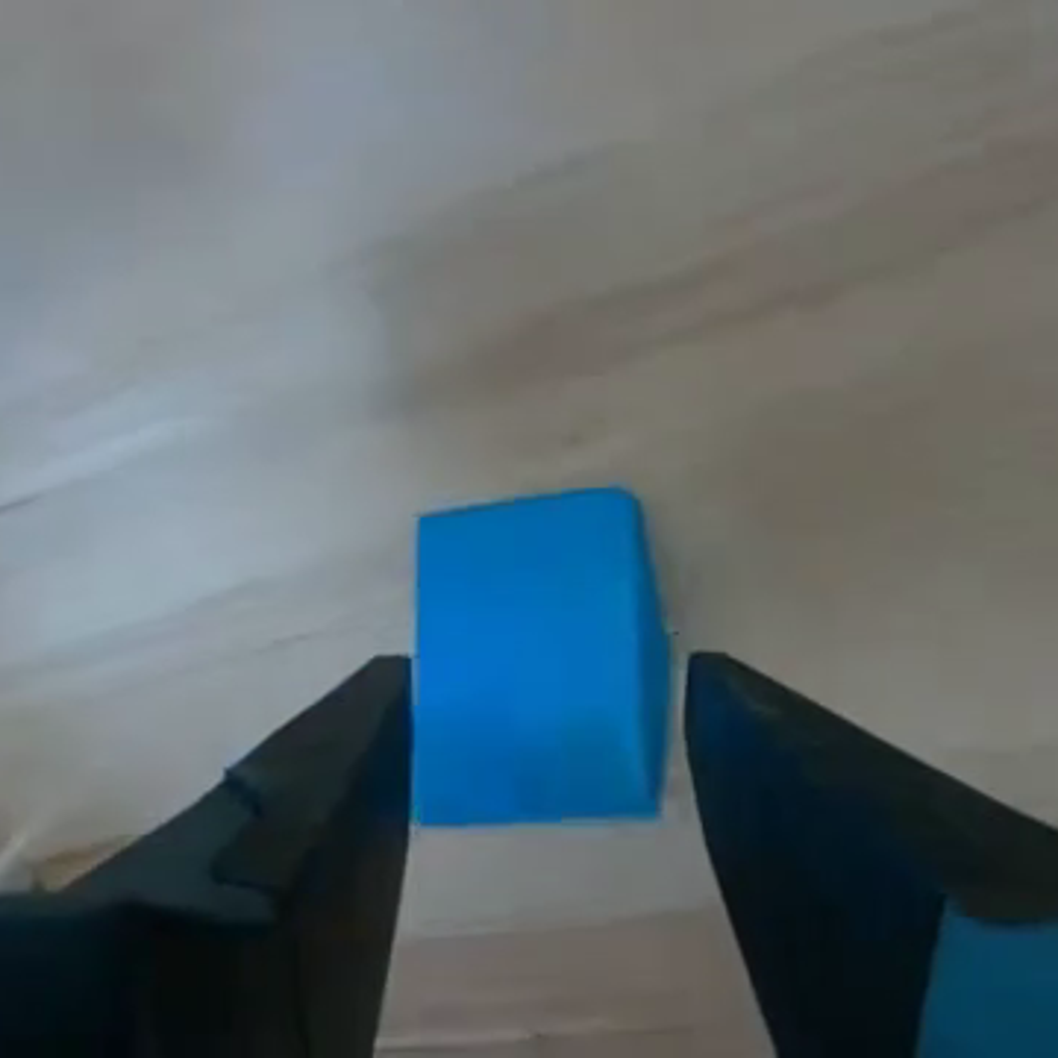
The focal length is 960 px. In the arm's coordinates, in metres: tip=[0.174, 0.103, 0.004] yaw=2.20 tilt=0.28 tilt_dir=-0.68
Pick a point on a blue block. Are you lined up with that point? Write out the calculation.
Blue block: pixel (533, 653)
Spot straight below the gripper: (566, 690)
Gap right in the picture ≈ -0.005 m
Gap up in the picture ≈ 0.002 m
Picture right, in the arm's axes = (cos(yaw), sin(yaw)) = (cos(2.20), sin(2.20)) = (-0.589, 0.808)
Picture up, in the arm's axes = (-sin(yaw), cos(yaw)) = (-0.808, -0.589)
Move = gap right × picture right + gap up × picture up = -0.005 × (-0.589, 0.808) + 0.002 × (-0.808, -0.589) = (0.001, -0.005) m
Target = tip + move = (0.174, 0.103) + (0.001, -0.005) = (0.175, 0.098) m
Distance to move = √(0.001² + (-0.005)²) = 0.005 m
Lined up (within 0.02 m)? 0.005 < 0.02, so yes
